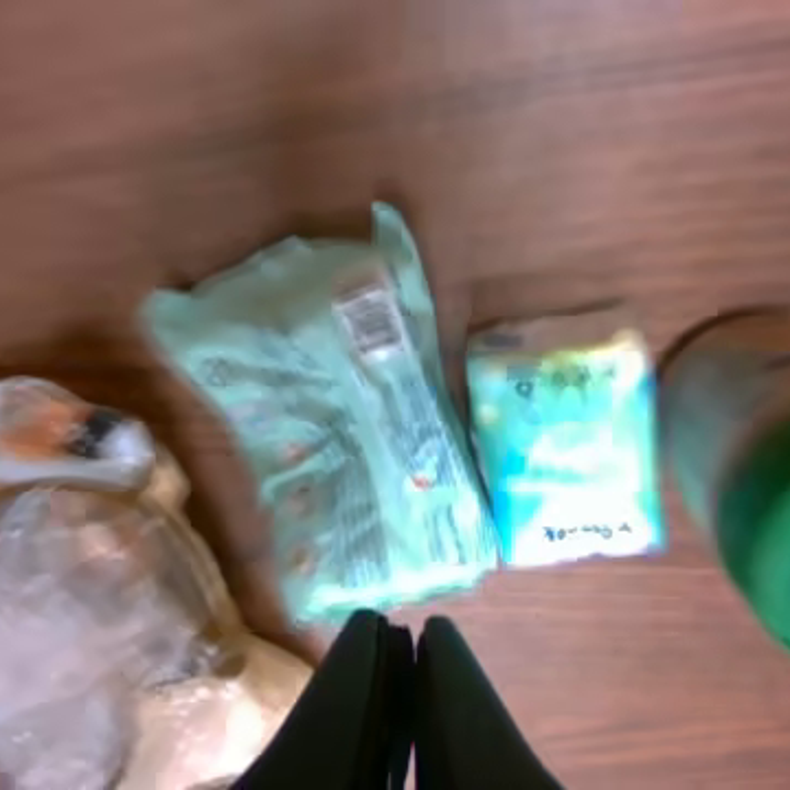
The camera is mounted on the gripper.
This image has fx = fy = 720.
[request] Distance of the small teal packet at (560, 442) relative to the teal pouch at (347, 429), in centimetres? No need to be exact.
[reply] Approximately 6 centimetres.
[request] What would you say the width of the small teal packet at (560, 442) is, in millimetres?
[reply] Approximately 53 millimetres.
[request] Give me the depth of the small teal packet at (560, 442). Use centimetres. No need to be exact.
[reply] Approximately 21 centimetres.
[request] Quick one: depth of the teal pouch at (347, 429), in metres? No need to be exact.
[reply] Approximately 0.21 metres.
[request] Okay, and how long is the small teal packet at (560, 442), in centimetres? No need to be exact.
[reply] Approximately 8 centimetres.
